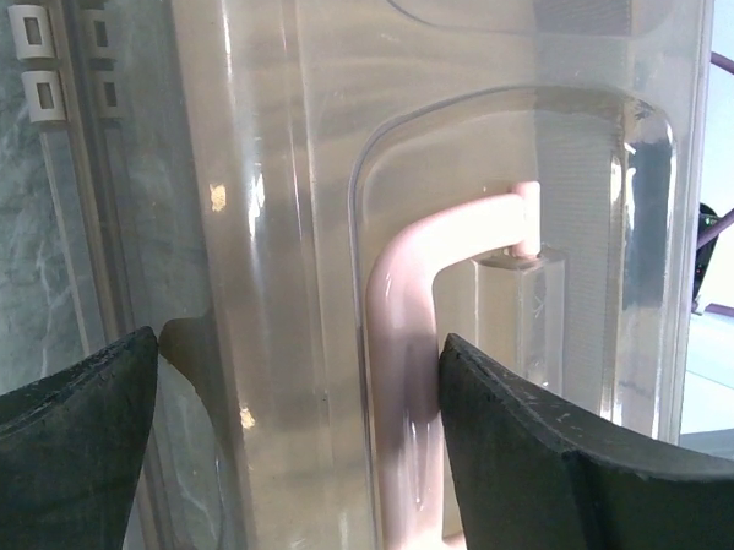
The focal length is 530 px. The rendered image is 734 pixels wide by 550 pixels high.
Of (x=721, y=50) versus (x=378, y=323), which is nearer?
(x=378, y=323)

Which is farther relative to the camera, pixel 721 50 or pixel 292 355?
pixel 721 50

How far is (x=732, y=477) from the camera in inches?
1.78

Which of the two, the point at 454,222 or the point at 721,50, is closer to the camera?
the point at 454,222

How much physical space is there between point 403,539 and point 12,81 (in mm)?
257

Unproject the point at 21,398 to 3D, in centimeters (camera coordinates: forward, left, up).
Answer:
(8.8, 6.1, -2.2)

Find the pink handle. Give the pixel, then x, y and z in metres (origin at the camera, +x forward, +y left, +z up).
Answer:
(403, 349), at (0.139, -0.009, -0.019)

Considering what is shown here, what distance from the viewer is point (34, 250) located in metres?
0.25

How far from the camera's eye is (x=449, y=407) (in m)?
0.13

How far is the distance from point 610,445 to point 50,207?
0.881 feet

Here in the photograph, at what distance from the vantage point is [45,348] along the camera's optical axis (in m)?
0.26

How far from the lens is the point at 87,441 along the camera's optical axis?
95mm

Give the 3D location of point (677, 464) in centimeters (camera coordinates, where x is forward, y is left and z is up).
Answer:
(6.5, -3.6, -2.2)

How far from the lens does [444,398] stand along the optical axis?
0.14 m

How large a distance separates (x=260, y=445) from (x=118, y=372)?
36 millimetres

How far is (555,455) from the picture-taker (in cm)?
7.5

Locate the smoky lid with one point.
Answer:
[293,129]

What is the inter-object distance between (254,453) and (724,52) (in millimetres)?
792

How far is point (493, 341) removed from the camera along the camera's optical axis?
0.553 ft
